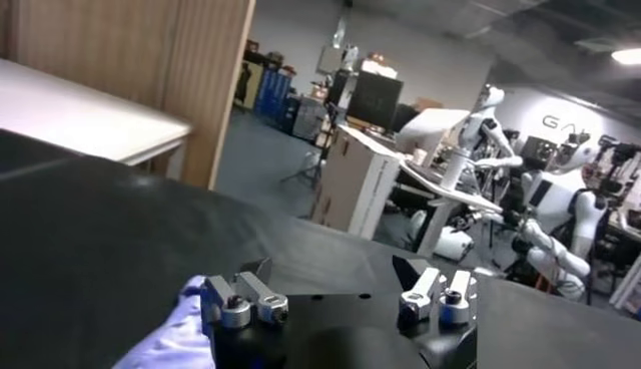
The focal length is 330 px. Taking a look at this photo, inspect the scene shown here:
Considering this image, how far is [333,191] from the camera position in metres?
1.64

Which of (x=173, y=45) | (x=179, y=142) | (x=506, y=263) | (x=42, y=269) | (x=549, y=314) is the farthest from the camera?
(x=506, y=263)

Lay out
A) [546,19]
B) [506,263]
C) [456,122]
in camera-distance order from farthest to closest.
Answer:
[546,19]
[506,263]
[456,122]

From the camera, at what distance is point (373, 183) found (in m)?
1.26

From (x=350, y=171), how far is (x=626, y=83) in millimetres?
6765

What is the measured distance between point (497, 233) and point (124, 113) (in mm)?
4409

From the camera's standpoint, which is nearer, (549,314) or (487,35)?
(549,314)

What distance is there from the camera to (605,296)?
3193 mm

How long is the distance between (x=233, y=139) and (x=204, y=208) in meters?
4.12

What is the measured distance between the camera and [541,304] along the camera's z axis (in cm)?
62.3

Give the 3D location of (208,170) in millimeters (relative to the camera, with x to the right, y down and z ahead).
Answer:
(-375, -48, 1097)

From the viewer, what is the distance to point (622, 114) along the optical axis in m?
5.67

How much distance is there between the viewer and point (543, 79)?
230.22 inches

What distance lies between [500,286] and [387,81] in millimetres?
1773

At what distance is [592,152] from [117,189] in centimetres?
222.3

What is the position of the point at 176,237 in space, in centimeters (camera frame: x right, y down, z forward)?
(-19.2, 6.9, 43.6)

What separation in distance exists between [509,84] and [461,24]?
1407 millimetres

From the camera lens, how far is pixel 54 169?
1.621 feet

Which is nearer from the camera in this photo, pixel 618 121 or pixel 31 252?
pixel 31 252

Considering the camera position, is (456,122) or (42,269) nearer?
(42,269)

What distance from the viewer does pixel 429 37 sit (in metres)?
6.06

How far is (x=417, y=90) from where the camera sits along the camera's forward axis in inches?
249.01

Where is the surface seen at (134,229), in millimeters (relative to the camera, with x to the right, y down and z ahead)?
(-240, 56, 422)
